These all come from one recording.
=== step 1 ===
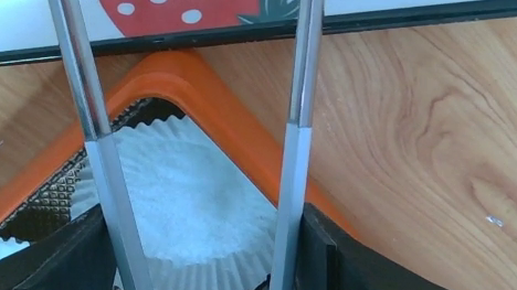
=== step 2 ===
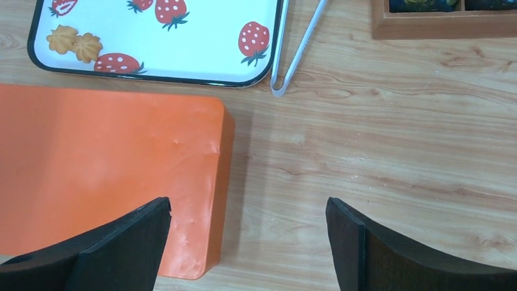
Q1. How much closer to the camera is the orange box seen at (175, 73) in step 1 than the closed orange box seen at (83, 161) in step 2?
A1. 18.9 cm

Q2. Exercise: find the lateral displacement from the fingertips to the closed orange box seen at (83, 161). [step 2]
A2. left 19.4 cm

